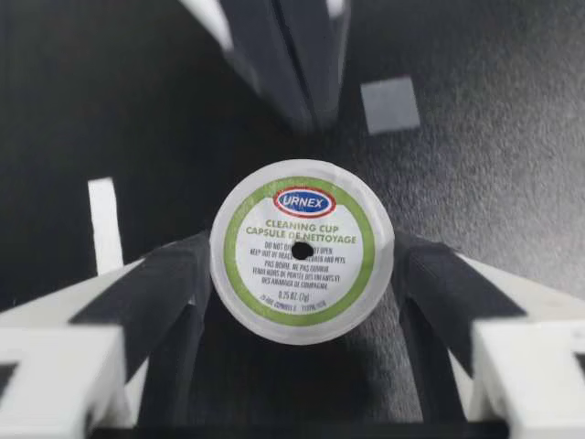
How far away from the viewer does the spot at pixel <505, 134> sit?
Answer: About 198 mm.
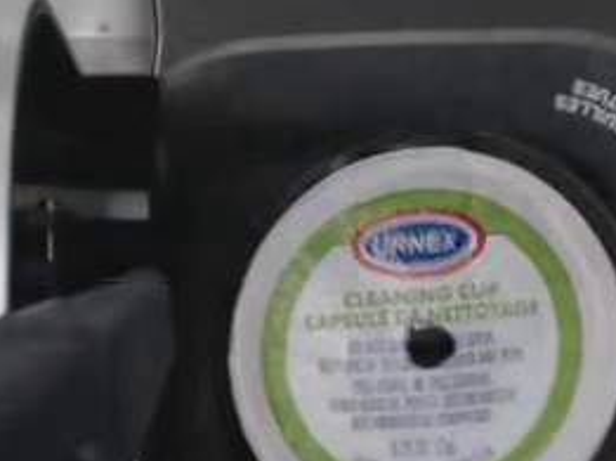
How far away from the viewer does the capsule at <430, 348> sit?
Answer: About 191 mm.
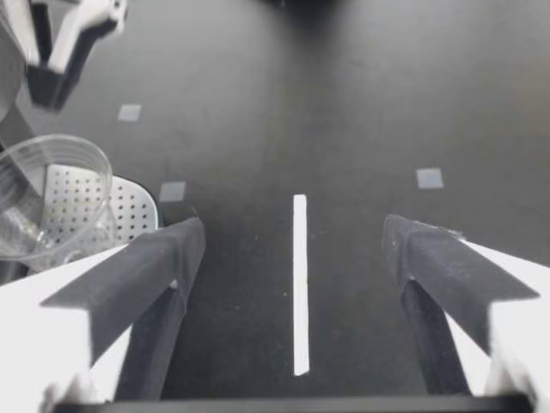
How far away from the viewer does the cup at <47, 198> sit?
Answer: About 425 mm.
